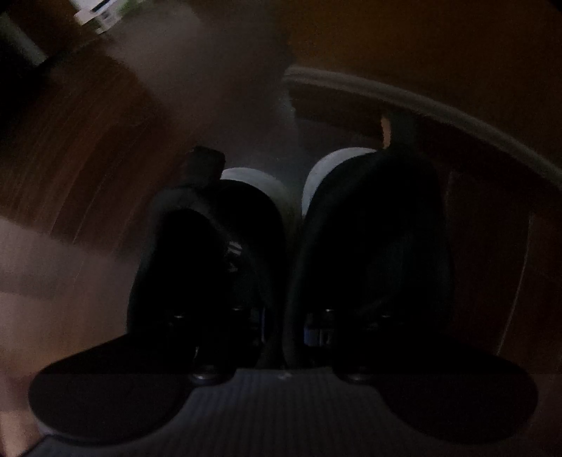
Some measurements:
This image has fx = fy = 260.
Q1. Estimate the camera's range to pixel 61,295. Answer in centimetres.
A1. About 31.3 cm

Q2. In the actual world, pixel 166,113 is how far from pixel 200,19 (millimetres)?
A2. About 357 mm

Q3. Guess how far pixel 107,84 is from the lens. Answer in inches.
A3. About 19.2 in

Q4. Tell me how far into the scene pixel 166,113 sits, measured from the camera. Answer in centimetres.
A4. About 35.3 cm

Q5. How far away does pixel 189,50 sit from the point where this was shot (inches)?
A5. About 16.3 in

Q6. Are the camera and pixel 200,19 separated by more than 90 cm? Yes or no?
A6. No

